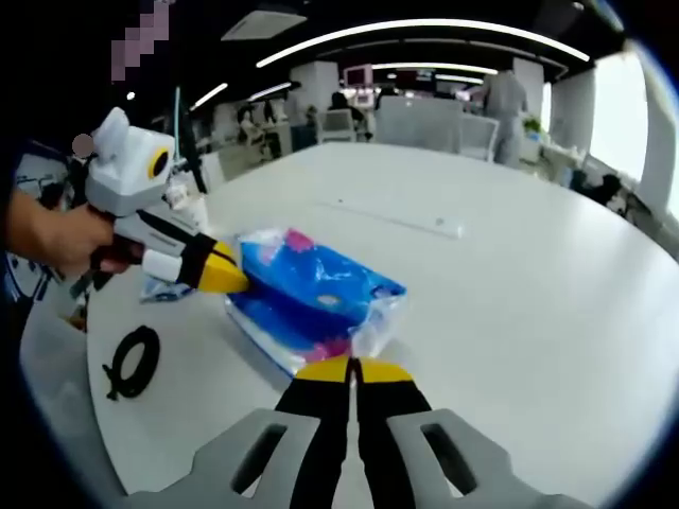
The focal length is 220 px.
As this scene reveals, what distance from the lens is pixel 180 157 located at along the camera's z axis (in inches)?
19.69

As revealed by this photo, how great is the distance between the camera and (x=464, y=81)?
3.469 m

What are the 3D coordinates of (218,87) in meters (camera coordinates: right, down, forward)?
(-3.244, -4.219, 3.614)

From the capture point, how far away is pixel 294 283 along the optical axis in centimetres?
17.0

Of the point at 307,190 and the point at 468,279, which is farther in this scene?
the point at 307,190

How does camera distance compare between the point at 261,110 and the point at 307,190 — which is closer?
the point at 307,190

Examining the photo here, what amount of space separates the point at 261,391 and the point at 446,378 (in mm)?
163

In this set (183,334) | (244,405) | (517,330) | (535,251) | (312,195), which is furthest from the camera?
(312,195)

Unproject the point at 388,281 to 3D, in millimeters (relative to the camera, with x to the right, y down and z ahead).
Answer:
(30, 18, 169)

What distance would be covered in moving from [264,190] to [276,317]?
1.607 ft

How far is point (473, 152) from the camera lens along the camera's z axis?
157.3 centimetres

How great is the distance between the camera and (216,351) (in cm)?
19.5

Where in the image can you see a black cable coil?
[133, 360]

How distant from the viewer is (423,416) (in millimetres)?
56

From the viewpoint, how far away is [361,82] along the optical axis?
2.574 meters

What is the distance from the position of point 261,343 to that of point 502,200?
52.1cm

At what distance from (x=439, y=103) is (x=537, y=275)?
40.15 inches

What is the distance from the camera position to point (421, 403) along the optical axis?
0.216 feet
